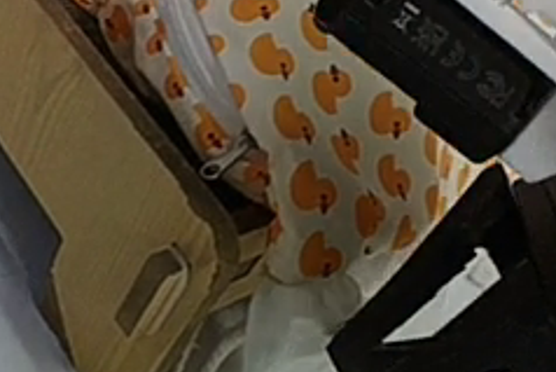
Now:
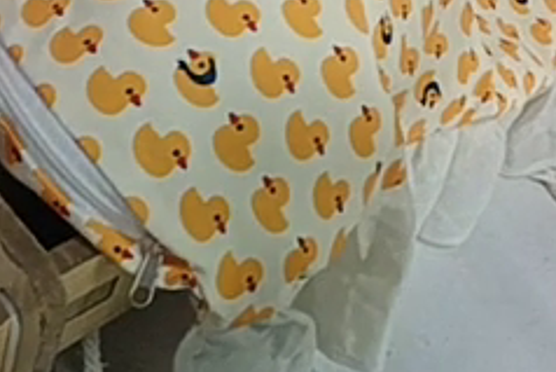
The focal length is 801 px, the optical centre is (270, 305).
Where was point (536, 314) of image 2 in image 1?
out of view
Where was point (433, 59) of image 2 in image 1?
hidden
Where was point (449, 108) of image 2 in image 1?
hidden
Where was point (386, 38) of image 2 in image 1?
hidden
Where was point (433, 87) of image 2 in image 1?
hidden
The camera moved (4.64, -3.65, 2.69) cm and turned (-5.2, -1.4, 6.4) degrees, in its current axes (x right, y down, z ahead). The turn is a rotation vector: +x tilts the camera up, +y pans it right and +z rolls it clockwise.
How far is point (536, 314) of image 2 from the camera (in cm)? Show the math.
Same point in image 1: out of view, so can't triangulate
Depth ~ 45.2 cm
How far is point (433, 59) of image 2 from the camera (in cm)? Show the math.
Same point in image 1: hidden, so can't triangulate
Depth ~ 32.7 cm
